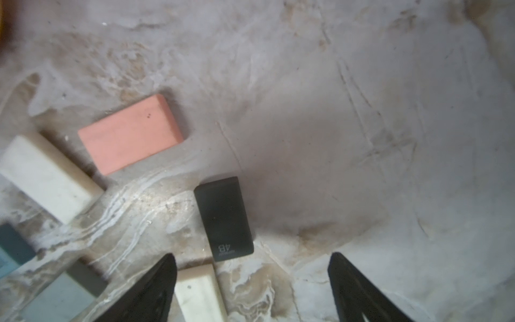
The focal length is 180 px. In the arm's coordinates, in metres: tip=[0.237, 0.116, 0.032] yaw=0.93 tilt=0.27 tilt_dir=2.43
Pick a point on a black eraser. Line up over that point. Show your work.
Black eraser: pixel (225, 218)
Where the gripper would land: (254, 247)
Offset right in the image ≈ -0.016 m
Offset up in the image ≈ 0.018 m
Image right, in the arm's axes = (cos(yaw), sin(yaw)) = (cos(0.93), sin(0.93)) = (0.598, 0.802)
Image up, in the arm's axes = (-sin(yaw), cos(yaw)) = (-0.802, 0.598)
Move = offset right × image right + offset up × image up = -0.016 × (0.598, 0.802) + 0.018 × (-0.802, 0.598) = (-0.024, -0.002) m
Goal = tip + move = (0.237, 0.116) + (-0.024, -0.002) = (0.213, 0.114) m
Distance to move = √((-0.024)² + (-0.002)²) = 0.024 m
Lined up before moving (within 0.02 m)? 0.024 ≥ 0.02, so no
